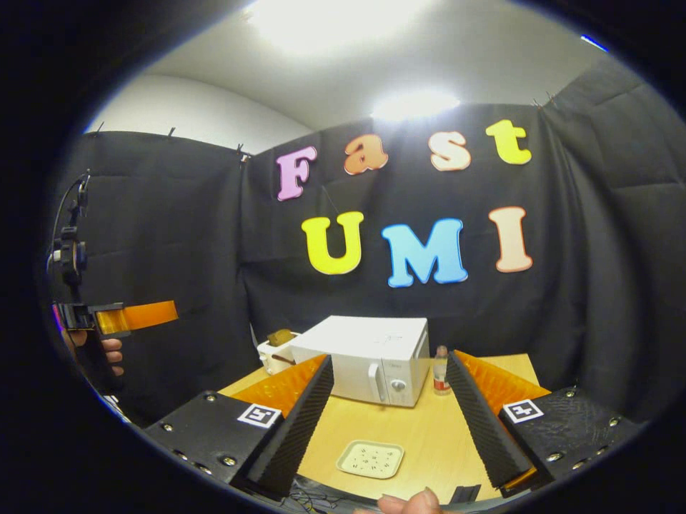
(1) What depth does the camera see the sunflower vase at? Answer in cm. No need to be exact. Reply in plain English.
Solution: I don't see the sunflower vase anywhere in the frame.
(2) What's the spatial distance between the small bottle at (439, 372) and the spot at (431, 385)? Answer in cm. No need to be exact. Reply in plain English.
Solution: 12 centimeters
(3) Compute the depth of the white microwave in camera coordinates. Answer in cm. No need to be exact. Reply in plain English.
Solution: Estimated at 54 centimeters.
